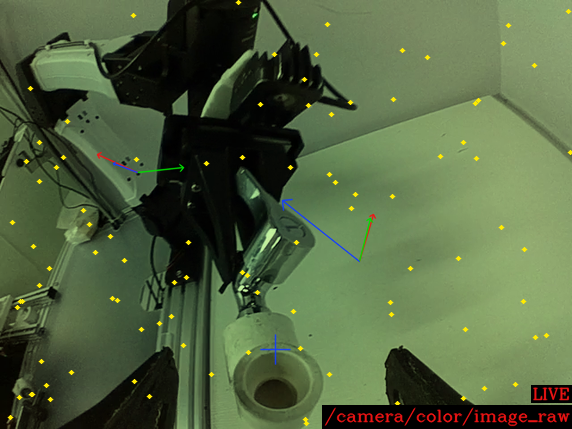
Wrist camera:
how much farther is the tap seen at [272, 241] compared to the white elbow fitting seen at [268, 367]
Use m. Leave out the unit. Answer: 0.035
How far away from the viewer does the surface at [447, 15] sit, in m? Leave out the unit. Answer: 0.485
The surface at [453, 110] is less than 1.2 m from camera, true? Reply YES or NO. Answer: YES
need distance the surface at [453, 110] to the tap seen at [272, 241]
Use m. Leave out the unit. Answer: 0.646
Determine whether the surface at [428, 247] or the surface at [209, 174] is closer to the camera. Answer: surface at [209, 174]
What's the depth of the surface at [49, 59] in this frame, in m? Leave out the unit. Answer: 0.275
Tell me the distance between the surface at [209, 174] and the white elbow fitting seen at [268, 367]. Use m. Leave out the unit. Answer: 0.115
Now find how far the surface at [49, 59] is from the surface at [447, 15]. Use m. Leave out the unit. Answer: 0.710
